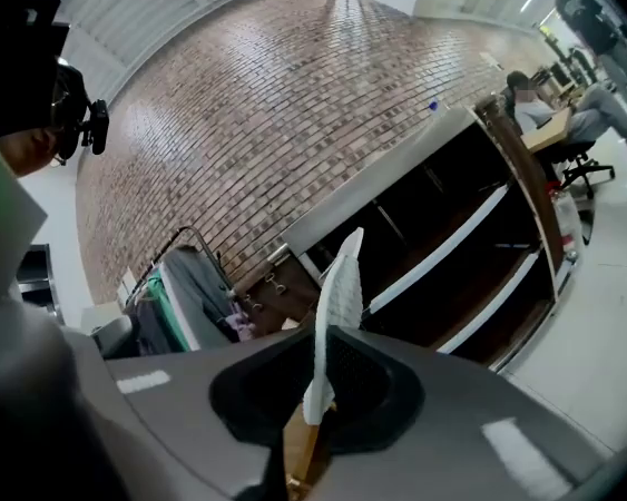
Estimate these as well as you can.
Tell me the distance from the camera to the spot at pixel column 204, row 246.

It's 73.4 cm away.

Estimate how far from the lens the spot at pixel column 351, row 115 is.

The camera is 84.1 cm from the spot at pixel column 351, row 115.

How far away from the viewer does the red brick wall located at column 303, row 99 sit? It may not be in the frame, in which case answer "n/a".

86.9 cm, roughly.

